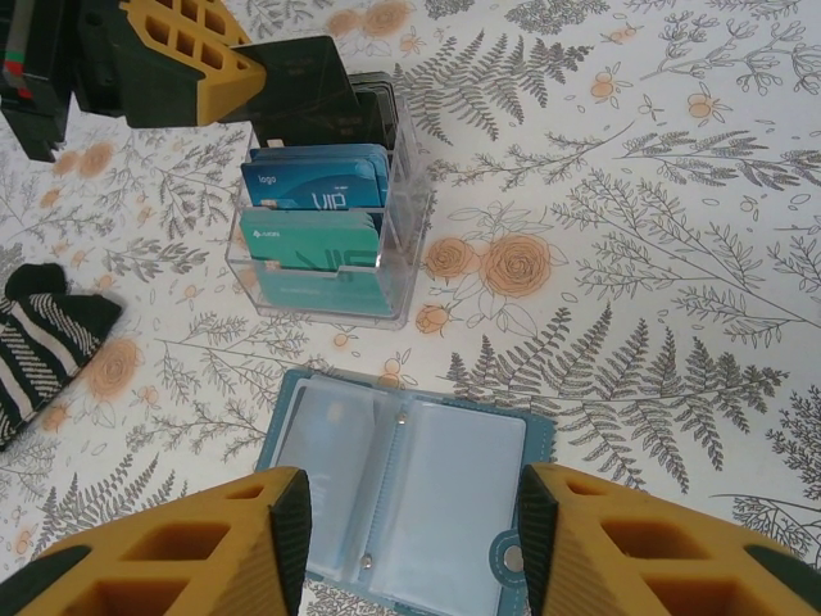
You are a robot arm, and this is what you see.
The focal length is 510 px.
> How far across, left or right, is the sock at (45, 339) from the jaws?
left: 27.7 centimetres
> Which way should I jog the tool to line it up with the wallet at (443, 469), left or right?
right
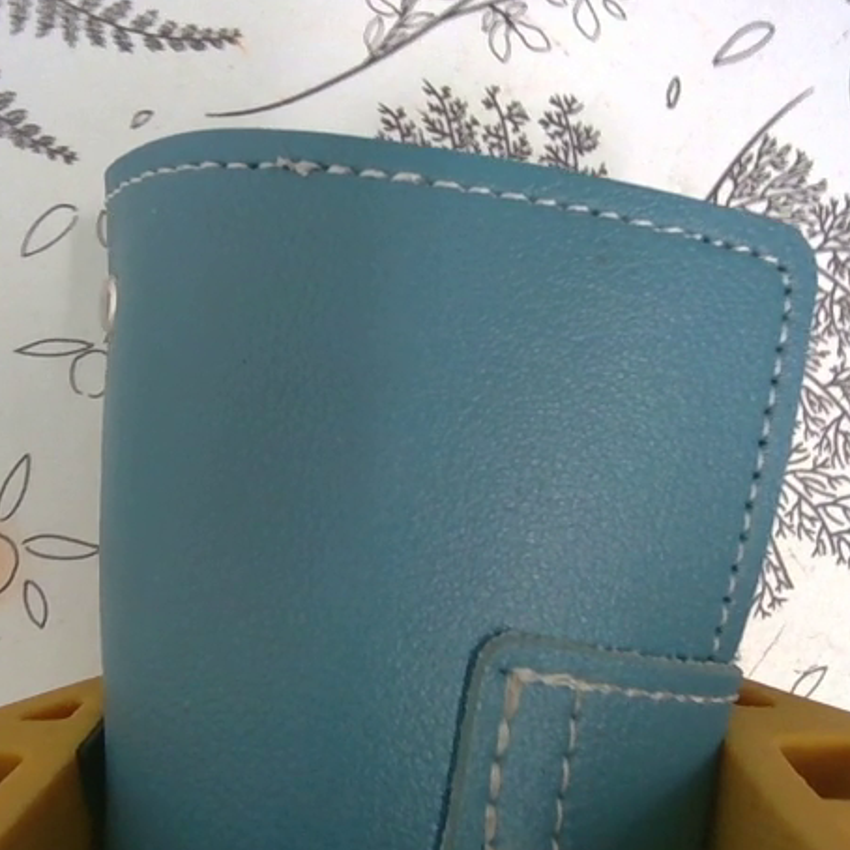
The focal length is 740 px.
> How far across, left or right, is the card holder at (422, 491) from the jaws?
right: 0.2 centimetres
